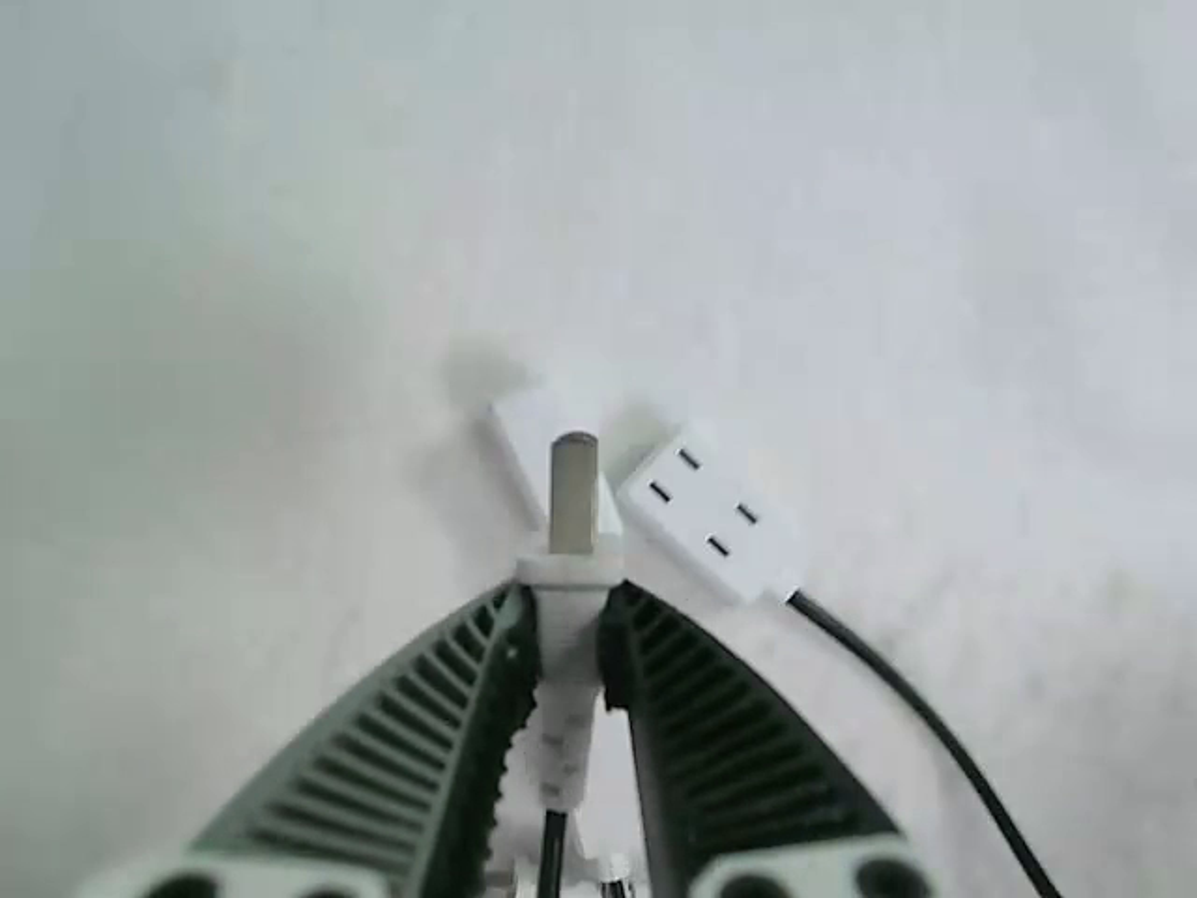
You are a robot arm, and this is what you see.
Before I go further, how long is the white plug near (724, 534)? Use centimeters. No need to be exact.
Maybe 6cm.
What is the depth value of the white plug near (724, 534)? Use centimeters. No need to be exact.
Roughly 24cm.
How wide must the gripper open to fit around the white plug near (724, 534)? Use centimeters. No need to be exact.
Around 3cm, I'd say.
